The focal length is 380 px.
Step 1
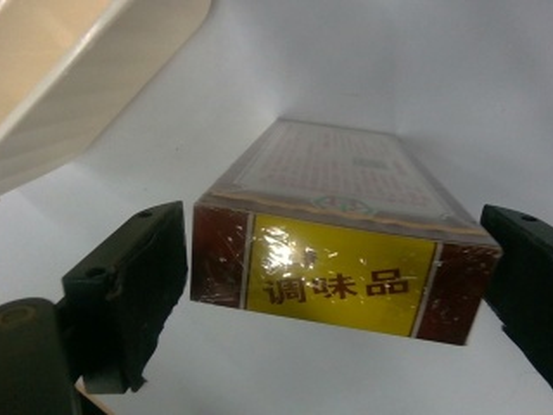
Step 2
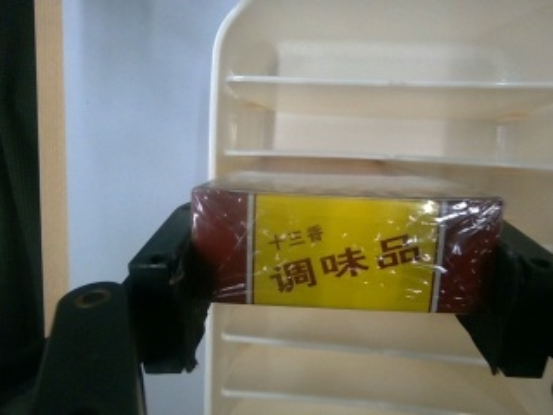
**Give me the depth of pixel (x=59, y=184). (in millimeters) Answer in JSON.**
{"answer_mm": 242}

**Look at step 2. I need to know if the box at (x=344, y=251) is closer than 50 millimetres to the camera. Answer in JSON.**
{"answer": false}

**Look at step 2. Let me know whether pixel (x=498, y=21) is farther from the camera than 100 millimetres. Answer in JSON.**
{"answer": true}

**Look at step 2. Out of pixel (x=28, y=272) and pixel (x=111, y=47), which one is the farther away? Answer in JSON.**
{"answer": "pixel (x=28, y=272)"}

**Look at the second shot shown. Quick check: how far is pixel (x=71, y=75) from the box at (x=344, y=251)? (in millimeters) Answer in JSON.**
{"answer_mm": 219}

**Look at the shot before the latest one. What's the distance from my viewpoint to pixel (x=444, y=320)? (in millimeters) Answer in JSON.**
{"answer_mm": 75}

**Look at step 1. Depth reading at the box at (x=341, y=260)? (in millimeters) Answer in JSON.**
{"answer_mm": 73}

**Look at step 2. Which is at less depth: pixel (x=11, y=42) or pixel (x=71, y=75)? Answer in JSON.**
{"answer": "pixel (x=71, y=75)"}

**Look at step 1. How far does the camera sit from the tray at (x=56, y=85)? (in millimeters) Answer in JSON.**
{"answer_mm": 99}

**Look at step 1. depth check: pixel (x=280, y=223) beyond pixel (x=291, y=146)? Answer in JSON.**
{"answer": false}

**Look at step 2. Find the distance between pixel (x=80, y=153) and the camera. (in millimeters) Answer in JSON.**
{"answer_mm": 225}

